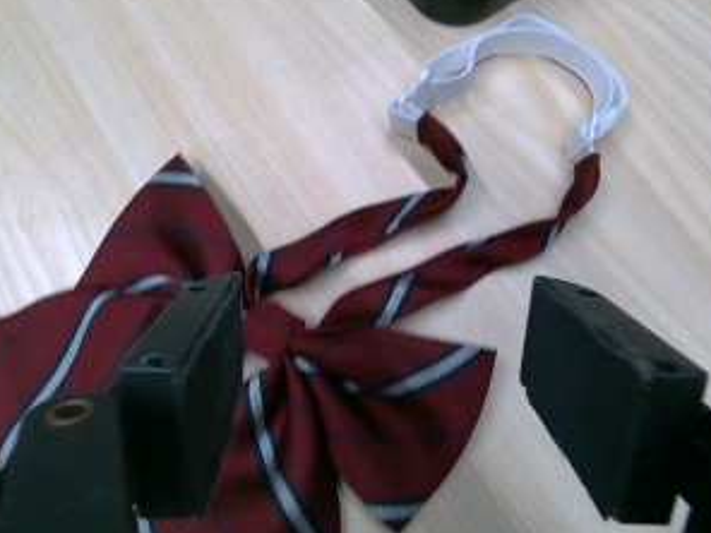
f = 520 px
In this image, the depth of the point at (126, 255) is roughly 6.5 in.
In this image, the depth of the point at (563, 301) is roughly 3.5 in.
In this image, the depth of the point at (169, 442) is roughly 2.7 in.
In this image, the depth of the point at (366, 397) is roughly 6.1 in.
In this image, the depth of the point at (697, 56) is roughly 7.7 in.
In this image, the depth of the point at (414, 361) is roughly 5.8 in.
